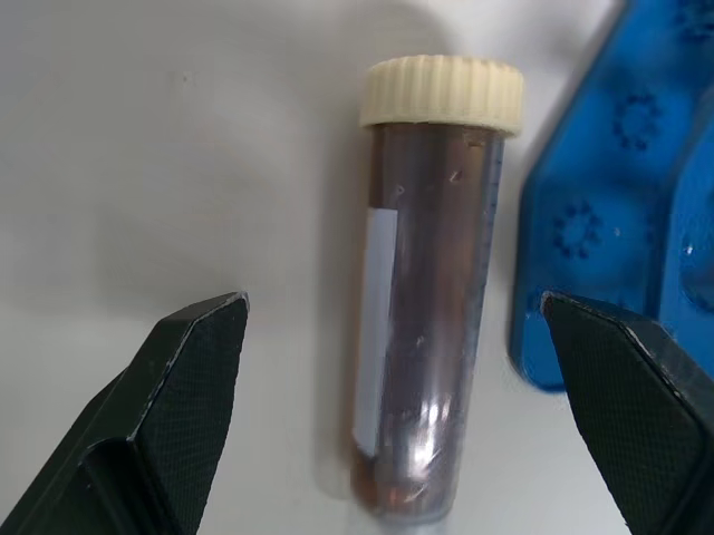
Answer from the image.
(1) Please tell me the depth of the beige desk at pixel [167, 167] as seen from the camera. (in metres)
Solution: approximately 0.097m
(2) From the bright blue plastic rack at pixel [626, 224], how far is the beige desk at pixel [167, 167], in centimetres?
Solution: approximately 12.6cm
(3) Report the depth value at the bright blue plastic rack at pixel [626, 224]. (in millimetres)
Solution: approximately 130mm
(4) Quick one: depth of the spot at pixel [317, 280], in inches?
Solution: approximately 4.5in
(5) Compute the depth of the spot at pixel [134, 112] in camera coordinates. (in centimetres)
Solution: approximately 9.3cm
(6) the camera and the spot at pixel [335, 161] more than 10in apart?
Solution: nope
